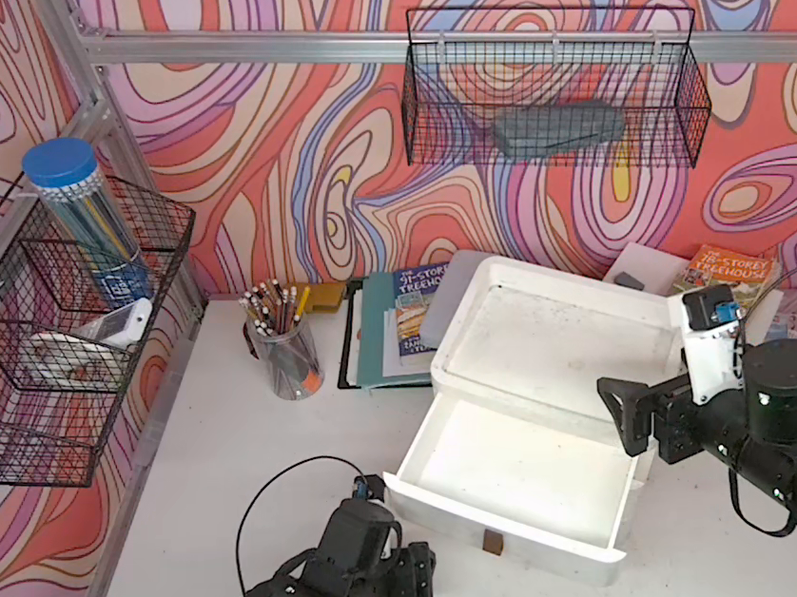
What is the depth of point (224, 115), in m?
0.999
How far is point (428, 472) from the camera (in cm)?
82.4
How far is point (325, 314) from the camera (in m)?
1.197
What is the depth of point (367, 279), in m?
1.213
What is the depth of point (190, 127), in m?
1.011
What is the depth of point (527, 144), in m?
0.833
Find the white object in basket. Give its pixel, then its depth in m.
(113, 329), 0.741 m
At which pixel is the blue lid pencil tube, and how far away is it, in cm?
(65, 170), 70.2 cm
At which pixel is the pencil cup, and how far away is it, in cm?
(274, 311), 100.3 cm
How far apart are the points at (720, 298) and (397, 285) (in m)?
0.721
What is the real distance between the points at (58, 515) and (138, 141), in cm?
53.6
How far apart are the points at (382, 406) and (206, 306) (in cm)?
39.8
